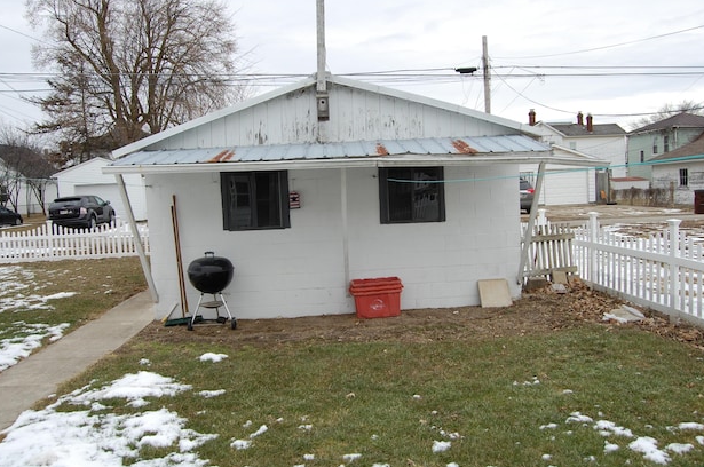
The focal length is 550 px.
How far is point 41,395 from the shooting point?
5.17 meters

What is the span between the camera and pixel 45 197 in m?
46.2

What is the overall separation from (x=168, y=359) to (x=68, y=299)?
5025 mm

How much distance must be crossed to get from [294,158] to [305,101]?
1421 millimetres

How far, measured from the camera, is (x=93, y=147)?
29631 mm

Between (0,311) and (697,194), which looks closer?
(0,311)

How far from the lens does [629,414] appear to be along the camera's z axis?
4038mm

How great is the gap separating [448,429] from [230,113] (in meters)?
5.66

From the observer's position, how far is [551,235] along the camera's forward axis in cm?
924

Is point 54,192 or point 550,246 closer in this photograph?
point 550,246

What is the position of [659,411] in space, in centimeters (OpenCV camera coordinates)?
(225, 130, 406)

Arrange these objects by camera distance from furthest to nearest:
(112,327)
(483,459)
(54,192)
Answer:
(54,192) > (112,327) > (483,459)

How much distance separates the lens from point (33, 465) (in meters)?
3.63

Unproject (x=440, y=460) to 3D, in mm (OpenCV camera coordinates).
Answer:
(557, 1436, 3506)

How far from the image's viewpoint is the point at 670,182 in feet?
104

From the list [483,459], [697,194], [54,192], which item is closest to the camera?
[483,459]

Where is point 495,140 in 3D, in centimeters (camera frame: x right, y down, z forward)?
(203, -133, 787)

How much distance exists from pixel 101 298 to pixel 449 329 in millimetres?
6575

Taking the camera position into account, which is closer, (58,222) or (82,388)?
(82,388)

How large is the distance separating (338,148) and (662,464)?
5.42m

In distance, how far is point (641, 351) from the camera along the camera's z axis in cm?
554

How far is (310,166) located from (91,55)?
83.1 ft

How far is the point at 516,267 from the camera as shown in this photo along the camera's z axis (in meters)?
8.55
